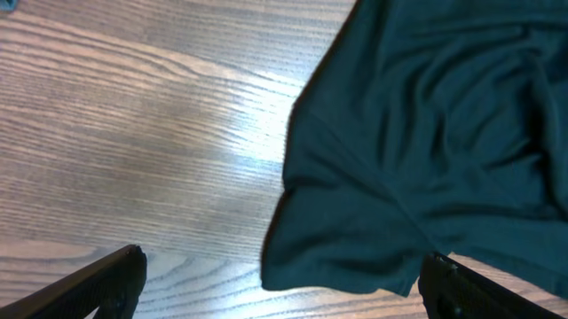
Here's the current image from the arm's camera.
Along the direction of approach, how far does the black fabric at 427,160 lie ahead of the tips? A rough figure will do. ~18 centimetres
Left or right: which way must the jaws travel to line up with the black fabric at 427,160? right
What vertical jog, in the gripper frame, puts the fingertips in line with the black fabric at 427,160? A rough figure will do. 5 centimetres down
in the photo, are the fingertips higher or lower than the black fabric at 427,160 lower
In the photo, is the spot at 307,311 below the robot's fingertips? yes
